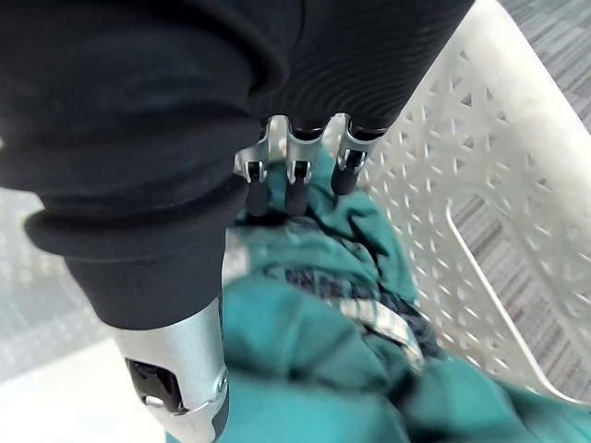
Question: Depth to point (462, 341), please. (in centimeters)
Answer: 19.7 centimeters

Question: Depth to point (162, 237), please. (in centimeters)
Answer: 5.3 centimeters

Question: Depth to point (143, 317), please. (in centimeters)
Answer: 6.2 centimeters

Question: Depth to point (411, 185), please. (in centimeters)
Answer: 20.5 centimeters

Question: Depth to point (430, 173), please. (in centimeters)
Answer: 18.9 centimeters

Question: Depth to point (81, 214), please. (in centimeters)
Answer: 5.0 centimeters

